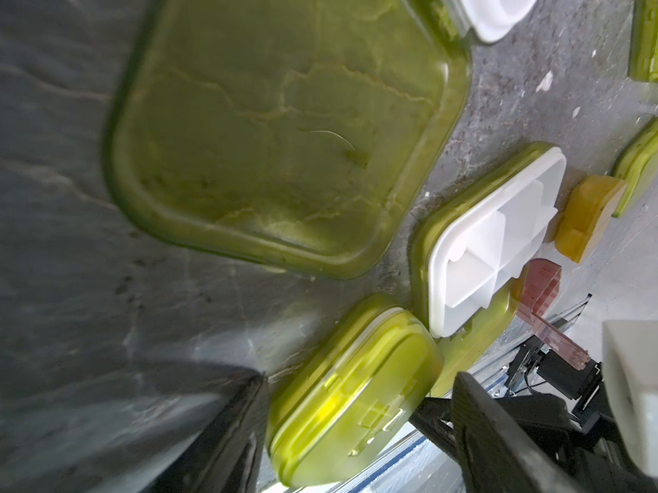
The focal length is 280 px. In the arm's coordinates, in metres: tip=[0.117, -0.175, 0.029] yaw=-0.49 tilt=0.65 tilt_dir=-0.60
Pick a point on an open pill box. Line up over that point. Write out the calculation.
Open pill box: at (499, 240)
Going straight down, the gripper lands at: (357, 390)
Offset right in the image: about 0.077 m
Offset up in the image: about 0.028 m
Image right, in the arm's axes = (cos(yaw), sin(yaw)) = (cos(-0.49), sin(-0.49)) = (0.882, -0.471)
Image up, in the arm's axes = (-sin(yaw), cos(yaw)) = (0.471, 0.882)
Move = offset right * image right + offset up * image up = 0.077 * (0.882, -0.471) + 0.028 * (0.471, 0.882) = (0.081, -0.012) m
Goal = tip + move = (0.117, -0.175) + (0.081, -0.012) = (0.198, -0.187) m
Distance to move = sqrt(0.081^2 + (-0.012)^2) = 0.082 m
Already lined up (within 0.02 m)? 0.082 >= 0.02, so no
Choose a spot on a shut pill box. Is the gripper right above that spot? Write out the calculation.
Shut pill box: at (340, 412)
Going straight down, the gripper lands at: (357, 390)
Offset right in the image: about -0.007 m
Offset up in the image: about -0.006 m
Image right, in the arm's axes = (cos(yaw), sin(yaw)) = (cos(-0.49), sin(-0.49)) = (0.882, -0.471)
Image up, in the arm's axes = (-sin(yaw), cos(yaw)) = (0.471, 0.882)
Move = offset right * image right + offset up * image up = -0.007 * (0.882, -0.471) + (-0.006) * (0.471, 0.882) = (-0.009, -0.002) m
Goal = tip + move = (0.117, -0.175) + (-0.009, -0.002) = (0.108, -0.177) m
Distance to move = sqrt((-0.009)^2 + (-0.002)^2) = 0.009 m
Lined up (within 0.02 m)? 0.009 < 0.02, so yes
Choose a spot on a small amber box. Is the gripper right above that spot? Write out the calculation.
Small amber box: at (590, 215)
Going straight down, the gripper lands at: (357, 390)
Offset right in the image: about 0.216 m
Offset up in the image: about -0.001 m
Image right, in the arm's axes = (cos(yaw), sin(yaw)) = (cos(-0.49), sin(-0.49)) = (0.882, -0.471)
Image up, in the arm's axes = (-sin(yaw), cos(yaw)) = (0.471, 0.882)
Move = offset right * image right + offset up * image up = 0.216 * (0.882, -0.471) + (-0.001) * (0.471, 0.882) = (0.190, -0.103) m
Goal = tip + move = (0.117, -0.175) + (0.190, -0.103) = (0.307, -0.278) m
Distance to move = sqrt(0.190^2 + (-0.103)^2) = 0.216 m
Lined up (within 0.02 m)? 0.216 >= 0.02, so no
